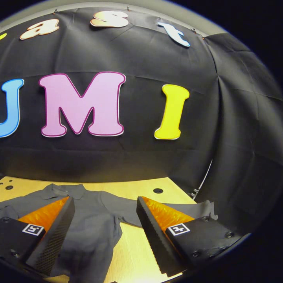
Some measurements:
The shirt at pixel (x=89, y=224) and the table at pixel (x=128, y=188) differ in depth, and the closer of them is the shirt.
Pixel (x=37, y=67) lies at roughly 29.3 centimeters from the camera.
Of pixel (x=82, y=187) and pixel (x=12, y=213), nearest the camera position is pixel (x=12, y=213).
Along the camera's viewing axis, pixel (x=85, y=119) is 46.9 centimeters out.
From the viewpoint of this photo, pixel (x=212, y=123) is 73.8 centimeters away.
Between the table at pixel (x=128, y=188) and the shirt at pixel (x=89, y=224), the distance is 31.0 centimeters.
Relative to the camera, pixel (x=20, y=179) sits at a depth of 43.2 centimeters.
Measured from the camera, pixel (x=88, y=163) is 56.1 centimeters away.
